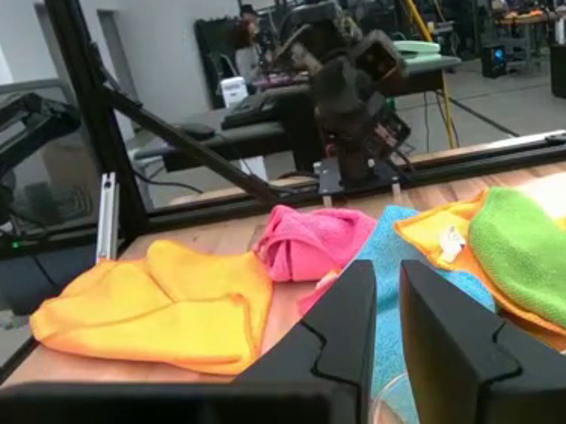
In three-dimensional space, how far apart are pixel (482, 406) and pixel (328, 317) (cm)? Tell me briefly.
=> Around 2.5 centimeters.
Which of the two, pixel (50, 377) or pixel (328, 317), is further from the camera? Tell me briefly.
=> The farther one is pixel (50, 377).
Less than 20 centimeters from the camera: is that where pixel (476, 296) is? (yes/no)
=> No.
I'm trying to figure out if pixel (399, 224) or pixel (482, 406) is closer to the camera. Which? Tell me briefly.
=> That's pixel (482, 406).
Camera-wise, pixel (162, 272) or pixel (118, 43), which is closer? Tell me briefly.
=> Pixel (162, 272) is closest.
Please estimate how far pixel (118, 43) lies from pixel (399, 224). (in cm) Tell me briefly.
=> Just about 579.9 centimeters.
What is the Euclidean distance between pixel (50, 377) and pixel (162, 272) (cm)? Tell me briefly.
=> They're about 16.1 centimeters apart.
